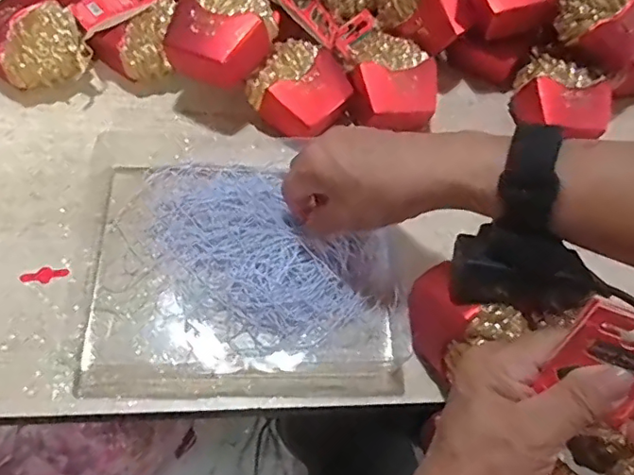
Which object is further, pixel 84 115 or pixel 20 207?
pixel 84 115

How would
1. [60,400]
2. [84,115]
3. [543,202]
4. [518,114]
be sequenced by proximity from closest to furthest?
[543,202] → [60,400] → [84,115] → [518,114]

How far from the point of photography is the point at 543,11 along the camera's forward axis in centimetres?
44.7

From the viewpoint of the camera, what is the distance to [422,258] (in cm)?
41.6

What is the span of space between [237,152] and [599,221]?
265mm

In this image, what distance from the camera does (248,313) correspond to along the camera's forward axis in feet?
1.199

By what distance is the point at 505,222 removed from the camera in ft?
0.946

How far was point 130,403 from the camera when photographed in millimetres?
344

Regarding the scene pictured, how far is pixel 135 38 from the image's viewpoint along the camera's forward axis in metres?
0.434

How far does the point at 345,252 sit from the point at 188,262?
0.363ft

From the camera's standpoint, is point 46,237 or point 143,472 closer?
point 46,237

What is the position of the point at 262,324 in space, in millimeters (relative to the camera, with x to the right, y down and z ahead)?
(-37, 58, 364)

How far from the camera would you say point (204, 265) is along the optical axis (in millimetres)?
378

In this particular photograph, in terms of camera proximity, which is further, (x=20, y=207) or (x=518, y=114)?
(x=518, y=114)

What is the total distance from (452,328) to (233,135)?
9.22 inches

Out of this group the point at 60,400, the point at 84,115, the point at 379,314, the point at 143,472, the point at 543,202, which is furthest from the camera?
the point at 143,472

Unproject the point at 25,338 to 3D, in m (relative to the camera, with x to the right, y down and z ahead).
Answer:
(-0.190, 0.066, 0.351)

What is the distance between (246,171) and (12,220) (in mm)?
172

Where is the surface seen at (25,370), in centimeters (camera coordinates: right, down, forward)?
(-18.5, 8.5, 34.1)

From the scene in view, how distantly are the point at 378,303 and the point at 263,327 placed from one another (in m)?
0.082

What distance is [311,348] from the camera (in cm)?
36.7

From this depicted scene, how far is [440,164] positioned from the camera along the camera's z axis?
300mm

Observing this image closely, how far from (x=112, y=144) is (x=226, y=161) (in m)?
0.092
